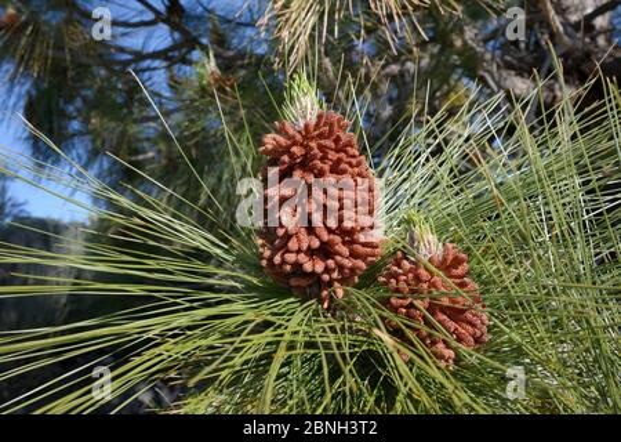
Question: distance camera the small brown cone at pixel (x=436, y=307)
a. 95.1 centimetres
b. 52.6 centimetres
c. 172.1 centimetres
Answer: b. 52.6 centimetres

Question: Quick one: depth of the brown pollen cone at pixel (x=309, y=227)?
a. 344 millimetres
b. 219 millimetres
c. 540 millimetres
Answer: c. 540 millimetres

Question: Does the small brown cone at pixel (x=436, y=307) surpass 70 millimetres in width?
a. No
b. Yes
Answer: a. No

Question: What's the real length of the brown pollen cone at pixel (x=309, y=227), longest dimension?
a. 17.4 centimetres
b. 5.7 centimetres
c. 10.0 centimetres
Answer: c. 10.0 centimetres

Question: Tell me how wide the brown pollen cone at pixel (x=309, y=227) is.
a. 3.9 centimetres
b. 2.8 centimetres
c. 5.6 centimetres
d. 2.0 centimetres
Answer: c. 5.6 centimetres

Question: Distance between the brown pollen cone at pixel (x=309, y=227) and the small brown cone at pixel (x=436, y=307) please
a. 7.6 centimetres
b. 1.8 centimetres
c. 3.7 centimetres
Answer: a. 7.6 centimetres

